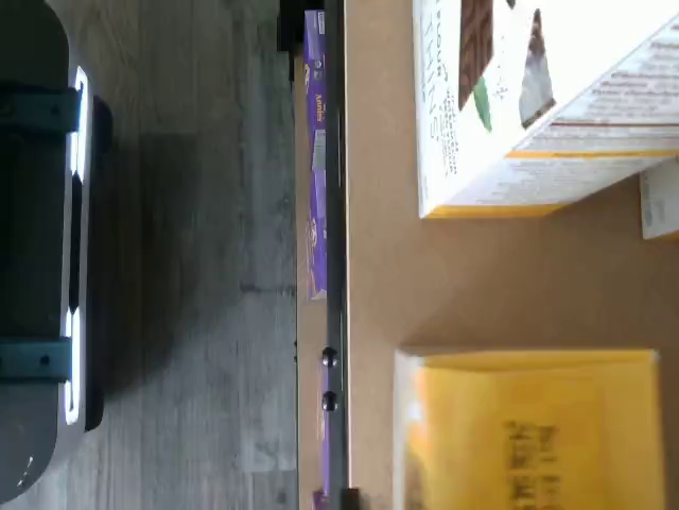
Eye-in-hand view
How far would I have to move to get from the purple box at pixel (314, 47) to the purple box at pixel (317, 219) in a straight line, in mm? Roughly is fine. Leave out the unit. 198
